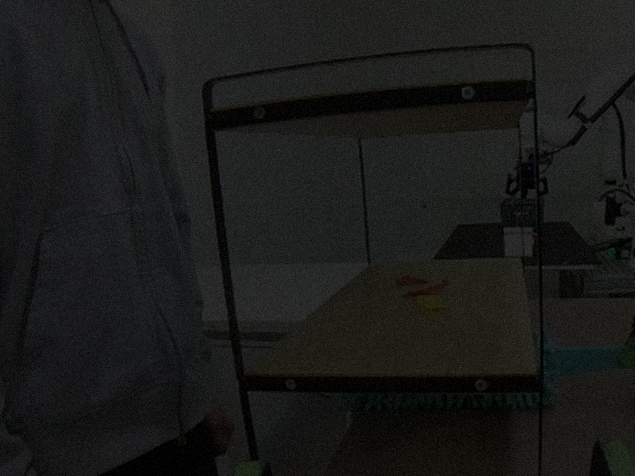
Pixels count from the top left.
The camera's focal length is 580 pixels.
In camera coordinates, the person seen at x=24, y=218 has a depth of 46 centimetres.
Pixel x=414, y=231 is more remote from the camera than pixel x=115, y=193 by 322 centimetres.
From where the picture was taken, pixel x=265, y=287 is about 143 centimetres away.
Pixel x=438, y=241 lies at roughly 374 centimetres from the camera.
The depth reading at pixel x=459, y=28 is 354 centimetres.
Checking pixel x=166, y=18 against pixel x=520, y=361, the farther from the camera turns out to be pixel x=166, y=18.
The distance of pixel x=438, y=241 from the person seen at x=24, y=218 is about 344 centimetres.
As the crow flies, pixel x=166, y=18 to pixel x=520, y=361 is 197 centimetres.
